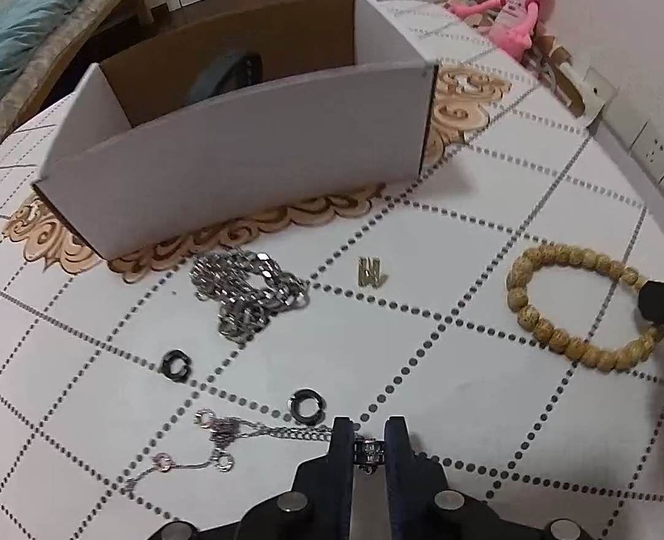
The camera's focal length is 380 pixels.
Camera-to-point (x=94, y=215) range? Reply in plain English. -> Close to 15.4 centimetres.
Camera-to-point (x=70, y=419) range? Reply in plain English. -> Close to 14.1 centimetres.
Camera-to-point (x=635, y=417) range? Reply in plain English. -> Close to 11.8 centimetres.
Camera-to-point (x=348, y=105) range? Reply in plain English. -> Close to 14.5 centimetres.
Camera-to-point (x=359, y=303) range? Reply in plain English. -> Close to 15.8 centimetres.
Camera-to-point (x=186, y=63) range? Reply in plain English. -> Close to 21.1 centimetres.
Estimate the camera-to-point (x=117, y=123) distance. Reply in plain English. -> It's roughly 21.2 centimetres from the lens.
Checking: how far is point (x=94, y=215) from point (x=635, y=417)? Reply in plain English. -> It's about 26.7 centimetres.
